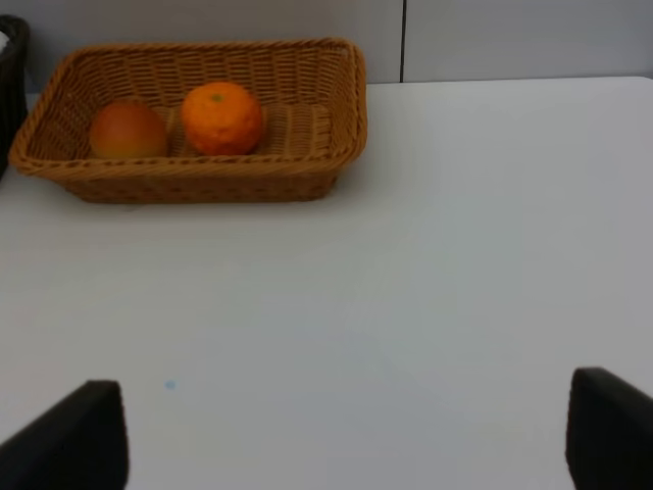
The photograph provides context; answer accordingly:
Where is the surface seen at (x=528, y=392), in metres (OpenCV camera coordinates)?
(0.133, 0.098, 0.420)

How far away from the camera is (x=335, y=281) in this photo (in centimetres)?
49.5

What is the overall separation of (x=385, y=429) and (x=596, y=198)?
291 millimetres

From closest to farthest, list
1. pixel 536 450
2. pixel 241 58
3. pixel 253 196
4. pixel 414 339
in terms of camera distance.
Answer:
1. pixel 536 450
2. pixel 414 339
3. pixel 253 196
4. pixel 241 58

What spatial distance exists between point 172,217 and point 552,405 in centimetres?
34.4

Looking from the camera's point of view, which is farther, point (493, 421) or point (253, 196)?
point (253, 196)

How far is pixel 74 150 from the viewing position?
1.985ft

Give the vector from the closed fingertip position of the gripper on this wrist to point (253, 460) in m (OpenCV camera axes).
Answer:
(-0.050, 0.106, 0.275)

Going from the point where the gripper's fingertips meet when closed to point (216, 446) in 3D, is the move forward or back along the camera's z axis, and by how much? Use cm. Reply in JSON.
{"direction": "forward", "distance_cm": 28.2}

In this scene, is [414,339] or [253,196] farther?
[253,196]

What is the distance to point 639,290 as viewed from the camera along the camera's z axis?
476mm

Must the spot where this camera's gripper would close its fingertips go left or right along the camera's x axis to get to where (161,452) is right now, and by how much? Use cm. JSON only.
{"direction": "left", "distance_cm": 11.0}

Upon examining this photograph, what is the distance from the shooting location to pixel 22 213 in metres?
0.563

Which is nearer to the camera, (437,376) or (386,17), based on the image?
(437,376)

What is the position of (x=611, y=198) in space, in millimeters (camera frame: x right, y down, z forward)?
(246, -42, 547)

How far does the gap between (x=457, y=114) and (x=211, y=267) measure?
0.306 meters

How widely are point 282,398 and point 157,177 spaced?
209 mm

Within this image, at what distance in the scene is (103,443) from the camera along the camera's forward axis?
10.9cm

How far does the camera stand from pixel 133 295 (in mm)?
493

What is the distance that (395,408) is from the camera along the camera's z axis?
1.363 ft

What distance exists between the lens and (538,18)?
63.7cm

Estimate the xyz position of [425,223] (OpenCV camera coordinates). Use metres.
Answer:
(0.084, -0.020, 0.536)

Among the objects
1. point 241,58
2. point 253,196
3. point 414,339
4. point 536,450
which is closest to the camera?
point 536,450

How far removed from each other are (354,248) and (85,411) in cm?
42.2

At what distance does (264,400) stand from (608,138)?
0.418 meters

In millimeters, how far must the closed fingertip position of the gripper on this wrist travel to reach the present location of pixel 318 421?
304

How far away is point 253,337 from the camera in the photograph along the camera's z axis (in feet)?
1.511
